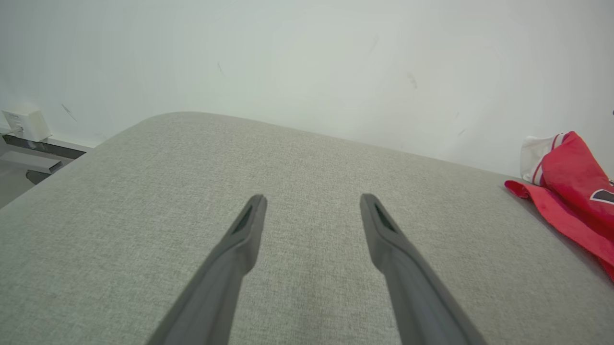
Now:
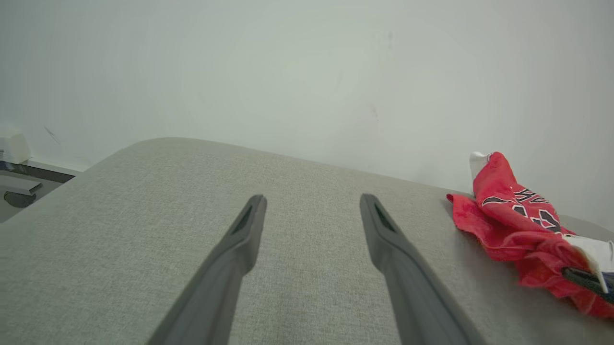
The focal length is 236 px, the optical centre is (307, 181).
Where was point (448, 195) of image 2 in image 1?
[508, 182]
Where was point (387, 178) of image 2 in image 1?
[432, 160]
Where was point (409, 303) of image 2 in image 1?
on the gripper
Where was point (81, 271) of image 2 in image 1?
[75, 273]
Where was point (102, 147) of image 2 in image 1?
[119, 124]
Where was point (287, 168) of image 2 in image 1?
[316, 147]
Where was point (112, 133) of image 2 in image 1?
[127, 109]
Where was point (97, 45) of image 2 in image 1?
[105, 11]
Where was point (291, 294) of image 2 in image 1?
[333, 310]
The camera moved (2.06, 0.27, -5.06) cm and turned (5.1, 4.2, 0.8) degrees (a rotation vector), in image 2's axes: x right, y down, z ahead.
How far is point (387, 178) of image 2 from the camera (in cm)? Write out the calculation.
Match in image 1: (432, 160)
Lens distortion: small
With the camera's turn undone = (432, 160) rotated by (-5.1, -4.2, -0.8) degrees = (410, 180)
Disparity in x = 410 - 387 = 23 px
Pixels from centre = 410 - 307 = 103 px
Depth = (focal length * move right - pixels from centre * move ahead) / disparity = (236 * 2.06 - 103 * (-5.06)) / 23 = (486.16 - (-521.18)) / 23 = 1007.34 / 23 = 43.8 cm
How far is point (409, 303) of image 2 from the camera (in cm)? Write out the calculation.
Match in image 1: it moves with the camera, so can't triangulate
Estimated depth: about 6.2 cm
